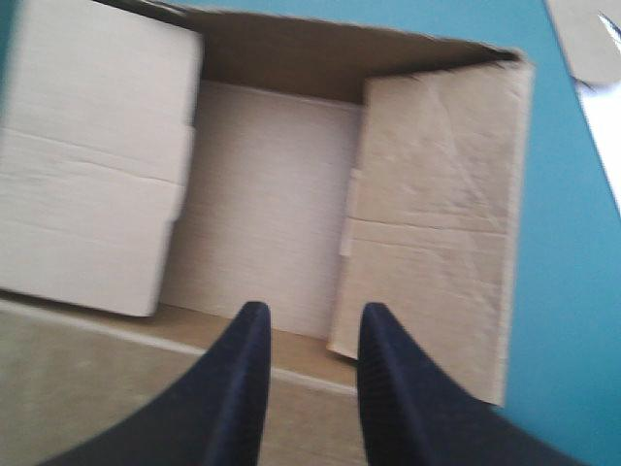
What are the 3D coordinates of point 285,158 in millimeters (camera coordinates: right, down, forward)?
(-18, -40, 372)

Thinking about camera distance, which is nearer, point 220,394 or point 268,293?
point 220,394

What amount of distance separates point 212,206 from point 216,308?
77 mm

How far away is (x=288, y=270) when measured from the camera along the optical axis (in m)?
0.359

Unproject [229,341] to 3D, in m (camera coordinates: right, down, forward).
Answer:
(-0.016, 0.026, 0.096)

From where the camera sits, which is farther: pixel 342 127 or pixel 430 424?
pixel 342 127

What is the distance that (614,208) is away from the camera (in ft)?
1.136

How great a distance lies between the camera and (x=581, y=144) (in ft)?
1.164

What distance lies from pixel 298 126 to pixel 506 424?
32.0 centimetres

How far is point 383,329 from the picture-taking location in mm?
102

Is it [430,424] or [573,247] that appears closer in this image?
[430,424]

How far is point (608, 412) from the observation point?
32.7 centimetres

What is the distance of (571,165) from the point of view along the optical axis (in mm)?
353

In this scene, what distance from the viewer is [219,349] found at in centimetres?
9.2

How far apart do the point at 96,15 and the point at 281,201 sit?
171mm

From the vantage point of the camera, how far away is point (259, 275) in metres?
0.360

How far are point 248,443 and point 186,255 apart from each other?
0.288 m

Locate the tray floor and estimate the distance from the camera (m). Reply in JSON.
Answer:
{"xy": [273, 194], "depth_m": 0.369}
